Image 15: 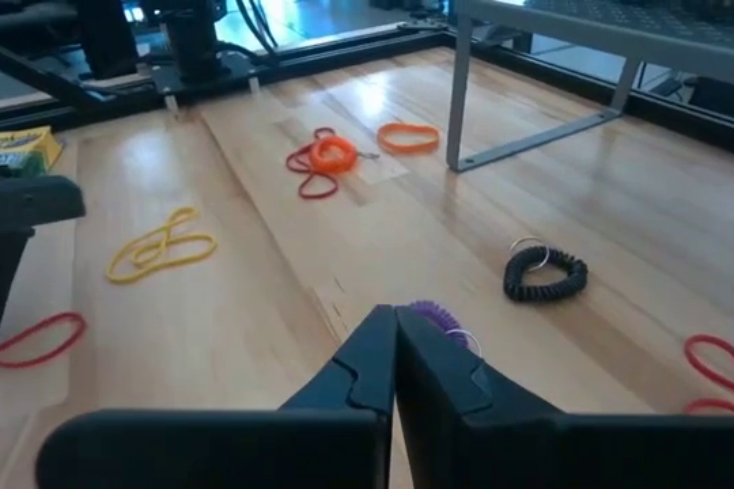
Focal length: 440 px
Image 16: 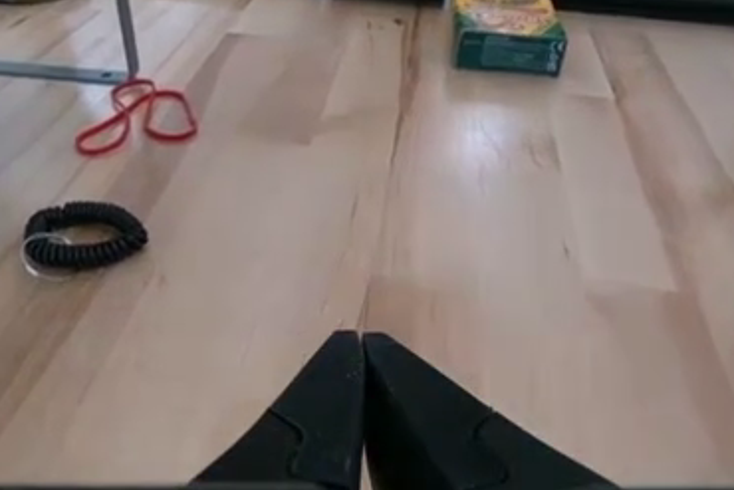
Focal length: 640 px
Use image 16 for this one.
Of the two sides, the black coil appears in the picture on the left.
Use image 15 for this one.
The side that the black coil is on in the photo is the right.
